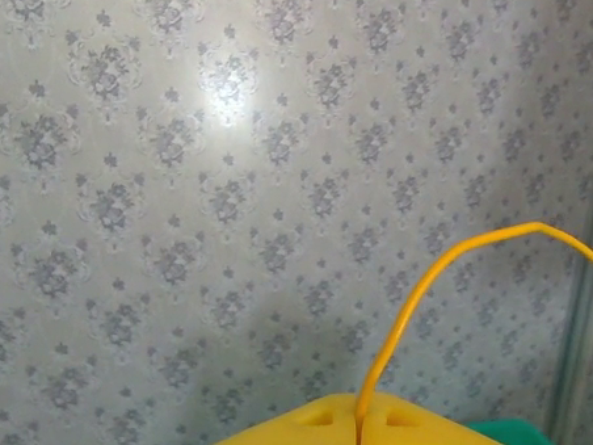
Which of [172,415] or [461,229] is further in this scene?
[461,229]

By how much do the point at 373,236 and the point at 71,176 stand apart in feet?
1.15

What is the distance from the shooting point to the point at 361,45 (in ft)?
1.91

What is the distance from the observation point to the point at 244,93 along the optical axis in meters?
0.55

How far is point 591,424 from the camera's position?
33.22 inches

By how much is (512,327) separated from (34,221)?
0.69m

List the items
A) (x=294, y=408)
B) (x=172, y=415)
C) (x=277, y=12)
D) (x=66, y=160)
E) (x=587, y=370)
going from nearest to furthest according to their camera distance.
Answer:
(x=66, y=160)
(x=277, y=12)
(x=172, y=415)
(x=294, y=408)
(x=587, y=370)

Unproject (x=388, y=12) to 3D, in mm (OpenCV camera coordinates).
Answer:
(106, -241, 584)

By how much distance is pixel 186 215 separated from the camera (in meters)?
0.56

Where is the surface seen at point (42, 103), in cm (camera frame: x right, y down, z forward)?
(-22.8, -10.8, 48.9)

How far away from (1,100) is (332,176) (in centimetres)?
33.4

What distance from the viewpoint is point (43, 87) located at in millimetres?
486

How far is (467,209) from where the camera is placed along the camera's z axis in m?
0.70

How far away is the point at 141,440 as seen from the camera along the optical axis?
24.14 inches

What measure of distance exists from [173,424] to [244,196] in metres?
0.29

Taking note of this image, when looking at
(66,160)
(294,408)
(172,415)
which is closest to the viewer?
(66,160)

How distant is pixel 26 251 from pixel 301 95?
31.6 centimetres

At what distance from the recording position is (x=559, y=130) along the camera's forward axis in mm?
727

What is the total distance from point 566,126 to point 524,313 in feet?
0.99

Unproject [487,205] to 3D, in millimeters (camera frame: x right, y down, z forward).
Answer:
(273, -25, 714)

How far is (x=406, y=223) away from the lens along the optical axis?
671mm

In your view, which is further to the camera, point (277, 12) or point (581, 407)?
point (581, 407)

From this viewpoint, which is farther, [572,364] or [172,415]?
[572,364]
